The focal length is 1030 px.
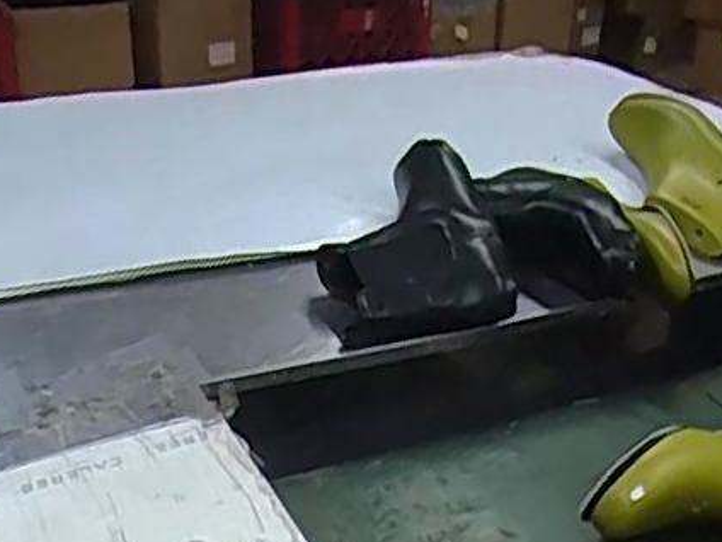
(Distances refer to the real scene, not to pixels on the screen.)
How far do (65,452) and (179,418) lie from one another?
0.09 meters

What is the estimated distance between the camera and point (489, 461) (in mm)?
815

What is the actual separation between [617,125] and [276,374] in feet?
2.04

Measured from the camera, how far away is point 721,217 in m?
1.09

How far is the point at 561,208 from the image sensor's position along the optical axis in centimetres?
98.7

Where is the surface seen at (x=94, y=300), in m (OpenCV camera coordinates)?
(-0.246, 0.028, 0.941)

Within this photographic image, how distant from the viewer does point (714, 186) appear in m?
1.12

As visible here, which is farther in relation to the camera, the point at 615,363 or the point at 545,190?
the point at 615,363

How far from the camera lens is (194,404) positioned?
79.1cm

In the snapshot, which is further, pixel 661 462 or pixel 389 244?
pixel 389 244

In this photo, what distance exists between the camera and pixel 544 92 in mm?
1693

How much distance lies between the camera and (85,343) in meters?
0.87

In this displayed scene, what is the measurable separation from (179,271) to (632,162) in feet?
1.88

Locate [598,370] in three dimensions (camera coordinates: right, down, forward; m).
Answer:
(0.325, 0.136, 1.439)

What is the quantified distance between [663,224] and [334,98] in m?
0.70

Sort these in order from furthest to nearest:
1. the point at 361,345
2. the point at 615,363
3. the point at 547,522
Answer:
the point at 615,363 → the point at 361,345 → the point at 547,522

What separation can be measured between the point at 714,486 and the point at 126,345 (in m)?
0.47

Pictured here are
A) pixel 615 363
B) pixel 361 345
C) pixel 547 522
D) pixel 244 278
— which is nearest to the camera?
pixel 547 522

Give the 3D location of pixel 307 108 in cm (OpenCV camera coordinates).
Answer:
(-8.0, -24.4, 154.2)

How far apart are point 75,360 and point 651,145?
709 millimetres

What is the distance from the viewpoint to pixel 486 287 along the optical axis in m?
0.91

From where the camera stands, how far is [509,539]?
72.5 cm

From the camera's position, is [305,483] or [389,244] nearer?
[305,483]
